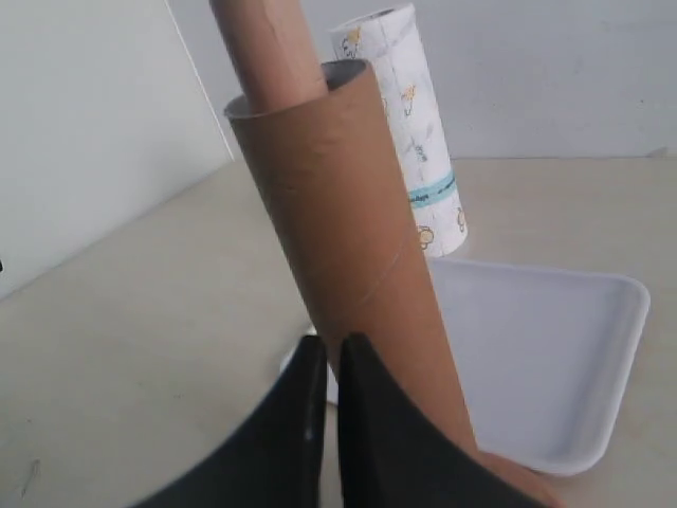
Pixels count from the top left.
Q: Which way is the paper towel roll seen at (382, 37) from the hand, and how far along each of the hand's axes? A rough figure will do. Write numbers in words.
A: Forty-six millimetres to the right; seventy-two millimetres up; three hundred ninety-four millimetres forward.
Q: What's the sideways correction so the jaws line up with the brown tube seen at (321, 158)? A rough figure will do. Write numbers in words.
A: Four millimetres to the left.
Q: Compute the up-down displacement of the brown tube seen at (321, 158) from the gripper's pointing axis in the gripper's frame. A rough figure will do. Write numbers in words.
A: Thirty-eight millimetres up.
